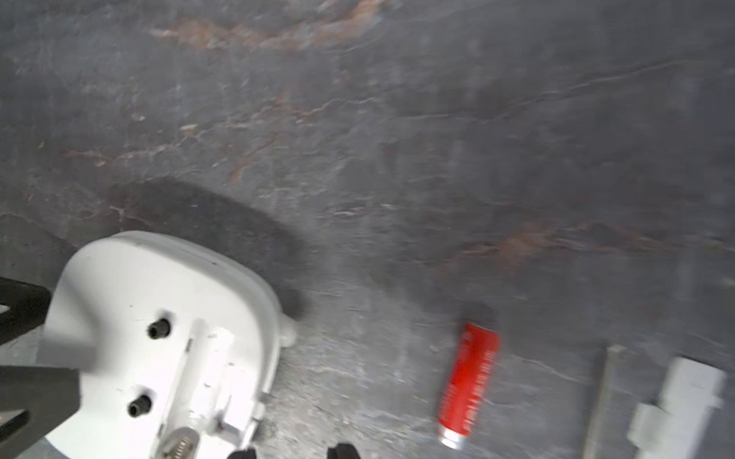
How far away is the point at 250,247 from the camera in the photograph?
0.560 feet

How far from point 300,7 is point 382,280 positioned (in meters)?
0.117

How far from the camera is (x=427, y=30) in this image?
6.94 inches

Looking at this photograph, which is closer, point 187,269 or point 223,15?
point 187,269

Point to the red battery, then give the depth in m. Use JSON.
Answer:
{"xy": [468, 384], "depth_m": 0.162}

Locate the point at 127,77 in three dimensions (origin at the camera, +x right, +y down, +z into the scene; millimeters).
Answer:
(-114, -68, 169)

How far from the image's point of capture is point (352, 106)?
174 mm

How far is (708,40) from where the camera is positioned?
18.1 centimetres

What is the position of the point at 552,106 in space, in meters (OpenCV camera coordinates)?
(0.072, -0.045, 0.178)

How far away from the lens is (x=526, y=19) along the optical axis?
17.8 cm

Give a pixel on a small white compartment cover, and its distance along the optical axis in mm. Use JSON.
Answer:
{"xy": [674, 433], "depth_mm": 178}

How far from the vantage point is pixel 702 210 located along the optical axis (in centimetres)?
18.0

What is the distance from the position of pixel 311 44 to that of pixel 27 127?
14.5cm

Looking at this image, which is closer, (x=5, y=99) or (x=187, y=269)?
(x=187, y=269)

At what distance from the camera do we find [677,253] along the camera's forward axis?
180mm

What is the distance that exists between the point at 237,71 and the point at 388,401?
155mm

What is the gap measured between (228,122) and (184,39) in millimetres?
42

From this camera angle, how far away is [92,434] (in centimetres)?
12.9
